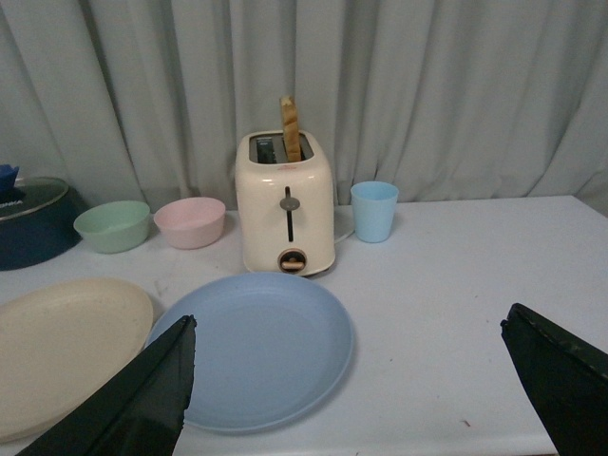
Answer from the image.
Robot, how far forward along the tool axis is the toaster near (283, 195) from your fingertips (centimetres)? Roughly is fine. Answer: 36
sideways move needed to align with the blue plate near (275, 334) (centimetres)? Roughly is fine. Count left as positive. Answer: 4
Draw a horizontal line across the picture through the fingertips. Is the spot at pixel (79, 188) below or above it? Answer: above
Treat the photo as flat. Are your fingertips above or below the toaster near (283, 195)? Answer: below
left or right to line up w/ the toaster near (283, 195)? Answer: left
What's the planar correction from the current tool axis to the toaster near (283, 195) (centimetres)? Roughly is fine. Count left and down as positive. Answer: [4, 13]
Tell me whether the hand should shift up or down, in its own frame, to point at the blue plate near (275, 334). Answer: down
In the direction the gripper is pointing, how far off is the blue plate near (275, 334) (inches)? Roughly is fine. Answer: 10
